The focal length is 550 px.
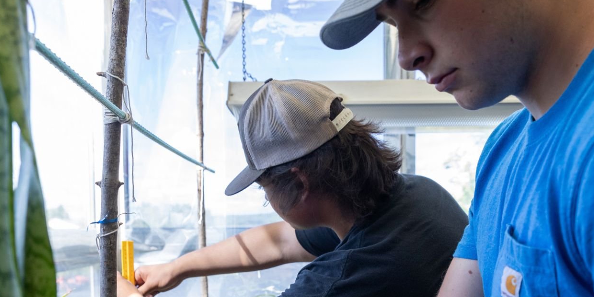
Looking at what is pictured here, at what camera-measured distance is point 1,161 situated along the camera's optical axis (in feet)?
0.78

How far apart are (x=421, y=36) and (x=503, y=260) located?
0.29m

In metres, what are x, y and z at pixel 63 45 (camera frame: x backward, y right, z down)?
(-1.54, -0.62, -0.27)

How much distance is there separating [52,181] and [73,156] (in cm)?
13

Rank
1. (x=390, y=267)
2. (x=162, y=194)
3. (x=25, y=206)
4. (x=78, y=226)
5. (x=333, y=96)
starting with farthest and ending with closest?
(x=162, y=194) → (x=78, y=226) → (x=333, y=96) → (x=390, y=267) → (x=25, y=206)

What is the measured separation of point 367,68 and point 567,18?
153 centimetres

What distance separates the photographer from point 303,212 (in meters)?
1.20

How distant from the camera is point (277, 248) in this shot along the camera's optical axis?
1598mm

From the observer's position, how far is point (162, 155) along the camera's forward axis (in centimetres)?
199

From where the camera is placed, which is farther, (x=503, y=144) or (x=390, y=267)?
(x=390, y=267)

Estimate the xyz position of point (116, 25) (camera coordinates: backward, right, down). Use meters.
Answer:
(-0.67, -0.21, -0.14)

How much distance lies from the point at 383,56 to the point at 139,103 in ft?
2.97

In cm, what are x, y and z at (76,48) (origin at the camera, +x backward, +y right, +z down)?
(-163, -62, -28)

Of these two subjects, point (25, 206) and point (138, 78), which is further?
point (138, 78)

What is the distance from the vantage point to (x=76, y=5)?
1.64 meters

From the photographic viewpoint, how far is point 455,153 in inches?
82.6

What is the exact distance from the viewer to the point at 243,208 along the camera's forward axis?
2.14 meters

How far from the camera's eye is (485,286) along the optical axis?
74 cm

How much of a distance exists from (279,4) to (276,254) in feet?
3.33

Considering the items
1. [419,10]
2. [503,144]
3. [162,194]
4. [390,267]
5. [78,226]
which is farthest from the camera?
[162,194]

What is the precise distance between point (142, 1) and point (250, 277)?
1.09 m

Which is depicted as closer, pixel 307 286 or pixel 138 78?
pixel 307 286

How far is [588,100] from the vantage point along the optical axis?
540 mm
